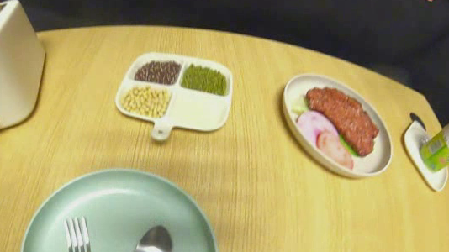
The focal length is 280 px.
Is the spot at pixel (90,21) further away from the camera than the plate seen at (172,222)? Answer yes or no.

yes

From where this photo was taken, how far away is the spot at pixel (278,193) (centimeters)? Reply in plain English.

The spot at pixel (278,193) is at a depth of 35.4 centimeters.

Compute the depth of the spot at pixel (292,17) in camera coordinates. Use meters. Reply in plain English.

The depth of the spot at pixel (292,17) is 0.620 meters.

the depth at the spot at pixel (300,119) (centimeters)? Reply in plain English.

The spot at pixel (300,119) lies at roughly 42.9 centimeters from the camera.

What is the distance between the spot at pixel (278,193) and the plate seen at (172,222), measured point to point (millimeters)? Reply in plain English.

The plate seen at (172,222) lies at a distance from the spot at pixel (278,193) of about 148 millimeters.

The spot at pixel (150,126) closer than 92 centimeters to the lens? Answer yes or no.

yes

